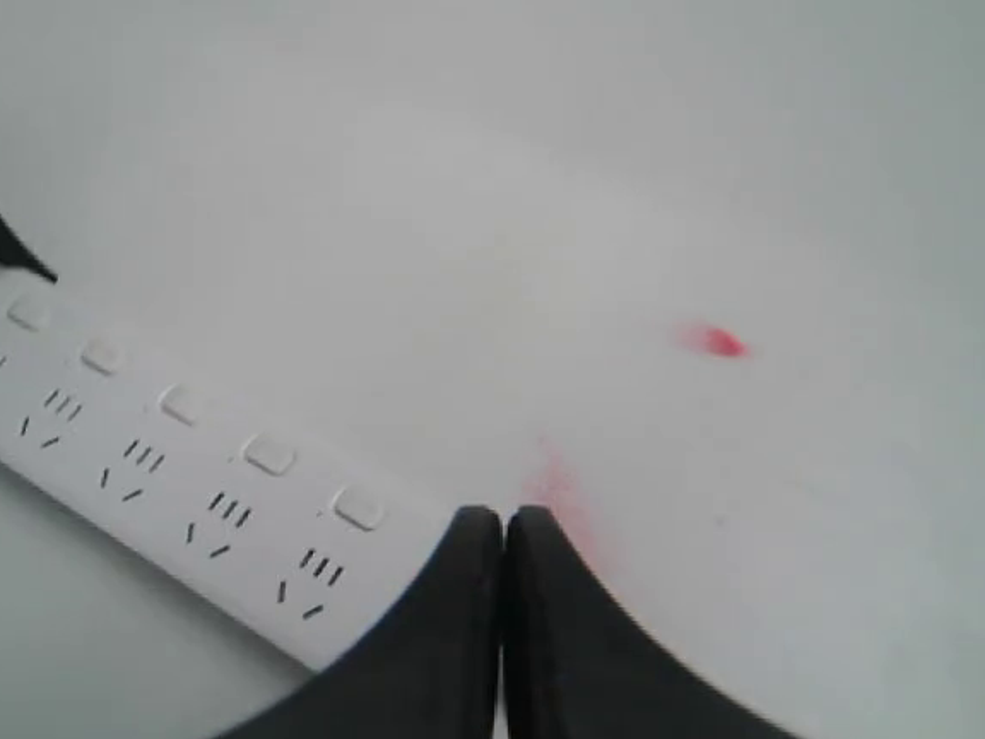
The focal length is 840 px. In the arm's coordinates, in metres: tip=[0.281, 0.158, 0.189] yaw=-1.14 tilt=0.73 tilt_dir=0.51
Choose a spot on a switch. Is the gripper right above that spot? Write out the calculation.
Switch: pixel (264, 452)
Spot straight below the gripper: (523, 666)
Gap right in the image ≈ -0.095 m
Gap up in the image ≈ 0.072 m
Image right, in the arm's axes = (cos(yaw), sin(yaw)) = (cos(-1.14), sin(-1.14)) = (0.418, -0.909)
Image up, in the arm's axes = (-sin(yaw), cos(yaw)) = (0.909, 0.418)
Move = gap right × image right + gap up × image up = -0.095 × (0.418, -0.909) + 0.072 × (0.909, 0.418) = (0.026, 0.116) m
New position = tip + move = (0.281, 0.158) + (0.026, 0.116) = (0.307, 0.274) m
Distance to move = √(0.026² + 0.116²) = 0.119 m
Lined up (within 0.02 m)? 0.119 ≥ 0.02, so no
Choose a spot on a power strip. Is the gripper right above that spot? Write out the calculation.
Power strip: pixel (294, 537)
Spot straight below the gripper: (523, 666)
Gap right in the image ≈ -0.079 m
Gap up in the image ≈ 0.039 m
Image right, in the arm's axes = (cos(yaw), sin(yaw)) = (cos(-1.14), sin(-1.14)) = (0.418, -0.909)
Image up, in the arm's axes = (-sin(yaw), cos(yaw)) = (0.909, 0.418)
Move = gap right × image right + gap up × image up = -0.079 × (0.418, -0.909) + 0.039 × (0.909, 0.418) = (0.002, 0.088) m
New position = tip + move = (0.281, 0.158) + (0.002, 0.088) = (0.283, 0.246) m
Distance to move = √(0.002² + 0.088²) = 0.088 m
Lined up (within 0.02 m)? 0.088 ≥ 0.02, so no
